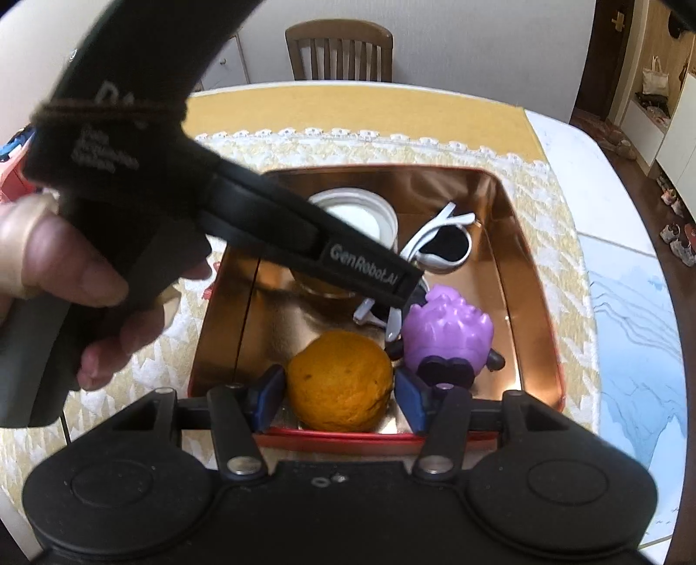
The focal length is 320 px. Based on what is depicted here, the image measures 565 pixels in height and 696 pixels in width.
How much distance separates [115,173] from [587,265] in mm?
328

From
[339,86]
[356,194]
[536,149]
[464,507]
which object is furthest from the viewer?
[339,86]

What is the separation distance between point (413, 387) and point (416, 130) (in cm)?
34.3

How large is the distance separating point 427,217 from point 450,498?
235 millimetres

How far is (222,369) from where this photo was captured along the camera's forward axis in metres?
0.180

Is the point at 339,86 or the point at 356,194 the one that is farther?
the point at 339,86

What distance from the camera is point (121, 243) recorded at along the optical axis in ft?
0.268

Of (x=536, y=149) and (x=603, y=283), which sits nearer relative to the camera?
(x=603, y=283)

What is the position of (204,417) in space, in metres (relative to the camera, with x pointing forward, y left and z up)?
(0.086, 0.041, -0.036)

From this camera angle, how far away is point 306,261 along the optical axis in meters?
0.092

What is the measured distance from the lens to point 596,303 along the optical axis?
0.699 feet

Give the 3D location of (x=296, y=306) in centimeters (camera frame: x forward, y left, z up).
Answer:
(22.7, 3.2, -0.7)

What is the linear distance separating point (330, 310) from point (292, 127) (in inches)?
11.22

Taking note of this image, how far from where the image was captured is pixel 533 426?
7.4cm

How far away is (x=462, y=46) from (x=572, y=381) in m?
1.124

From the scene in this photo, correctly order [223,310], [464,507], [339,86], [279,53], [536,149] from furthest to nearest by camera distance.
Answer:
[279,53]
[339,86]
[536,149]
[223,310]
[464,507]

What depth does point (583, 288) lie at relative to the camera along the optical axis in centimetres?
21.8

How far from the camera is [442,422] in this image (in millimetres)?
74

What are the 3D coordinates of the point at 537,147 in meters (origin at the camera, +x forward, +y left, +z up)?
(0.327, -0.250, 0.190)

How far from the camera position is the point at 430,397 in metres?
0.099

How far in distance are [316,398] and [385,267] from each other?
5.7cm

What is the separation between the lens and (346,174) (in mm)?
227

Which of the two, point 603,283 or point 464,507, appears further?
point 603,283
